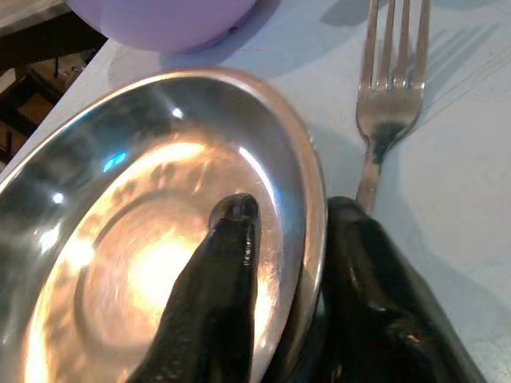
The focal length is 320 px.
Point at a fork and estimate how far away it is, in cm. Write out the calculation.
Pixel: (389, 105)
Endpoints: (358, 101), (420, 109)
Apparent size = sqrt((420 - 358)^2 + (109 - 101)^2) = 63 px
True size: about 2.2 cm
Distance = focal length * true size / apparent size = 320 * 2.2 / 63 = 11.2 cm
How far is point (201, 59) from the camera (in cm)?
18.6
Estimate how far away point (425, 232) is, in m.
0.097
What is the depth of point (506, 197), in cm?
9.4
